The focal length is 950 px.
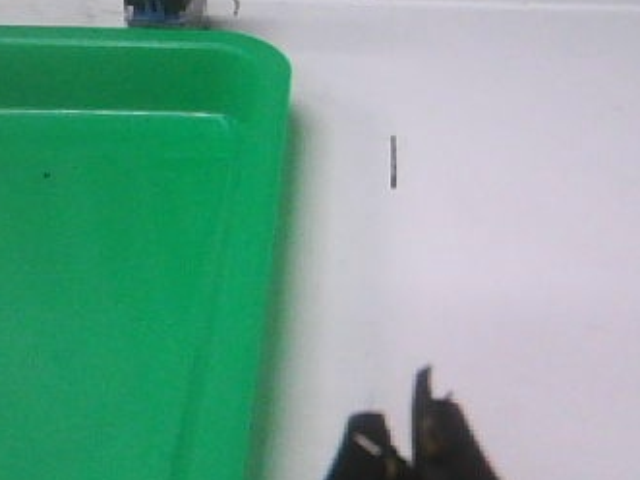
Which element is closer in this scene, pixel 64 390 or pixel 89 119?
pixel 64 390

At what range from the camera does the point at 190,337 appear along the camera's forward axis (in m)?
0.31

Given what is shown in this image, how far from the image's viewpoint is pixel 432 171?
0.39 metres

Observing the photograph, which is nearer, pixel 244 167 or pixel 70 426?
pixel 70 426

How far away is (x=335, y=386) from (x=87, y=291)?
0.09 metres

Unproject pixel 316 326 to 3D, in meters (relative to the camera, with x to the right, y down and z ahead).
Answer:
(-0.001, 0.028, 0.317)

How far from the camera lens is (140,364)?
30.1 cm

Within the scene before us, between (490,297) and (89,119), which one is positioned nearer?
(490,297)

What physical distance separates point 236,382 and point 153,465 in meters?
0.04

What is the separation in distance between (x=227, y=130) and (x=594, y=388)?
19.1 cm

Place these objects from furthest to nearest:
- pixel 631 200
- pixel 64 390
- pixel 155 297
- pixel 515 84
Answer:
pixel 515 84, pixel 631 200, pixel 155 297, pixel 64 390

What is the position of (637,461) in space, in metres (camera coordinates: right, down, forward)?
(0.092, 0.064, 0.272)

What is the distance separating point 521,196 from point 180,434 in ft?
0.55

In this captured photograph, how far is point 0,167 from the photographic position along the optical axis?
0.38 m

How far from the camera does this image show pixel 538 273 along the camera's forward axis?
336mm

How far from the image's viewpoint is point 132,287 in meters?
0.33

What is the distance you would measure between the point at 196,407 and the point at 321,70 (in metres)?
0.23

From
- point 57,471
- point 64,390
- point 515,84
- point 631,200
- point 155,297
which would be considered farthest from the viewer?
point 515,84

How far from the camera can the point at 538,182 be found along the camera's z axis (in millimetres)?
378

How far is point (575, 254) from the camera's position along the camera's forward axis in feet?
1.13

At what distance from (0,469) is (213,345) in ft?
0.22

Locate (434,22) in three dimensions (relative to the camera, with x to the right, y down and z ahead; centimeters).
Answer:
(5.9, -11.2, 48.7)

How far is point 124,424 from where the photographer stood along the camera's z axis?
0.929 ft
